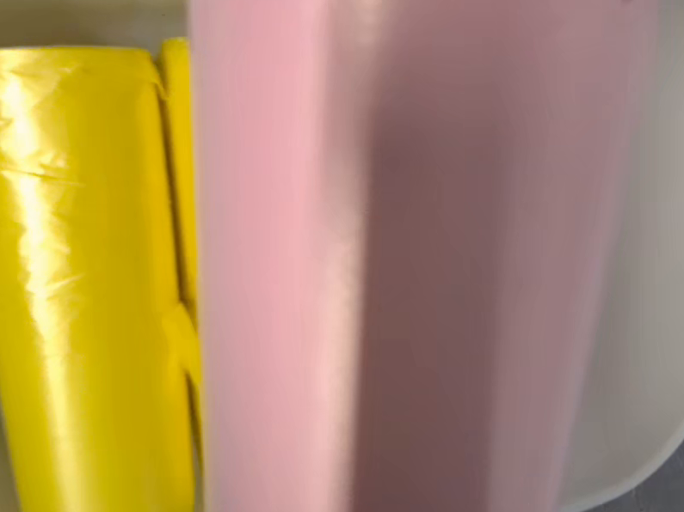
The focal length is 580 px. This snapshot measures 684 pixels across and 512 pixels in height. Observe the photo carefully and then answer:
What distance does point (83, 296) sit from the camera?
0.440 feet

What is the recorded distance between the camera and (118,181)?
0.435 feet

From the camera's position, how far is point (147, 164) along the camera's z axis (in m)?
0.137

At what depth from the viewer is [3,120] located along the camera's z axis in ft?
0.400

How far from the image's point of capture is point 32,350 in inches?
5.35

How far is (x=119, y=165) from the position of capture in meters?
0.132

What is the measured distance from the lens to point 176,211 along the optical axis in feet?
0.484

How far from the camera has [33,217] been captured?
0.128m
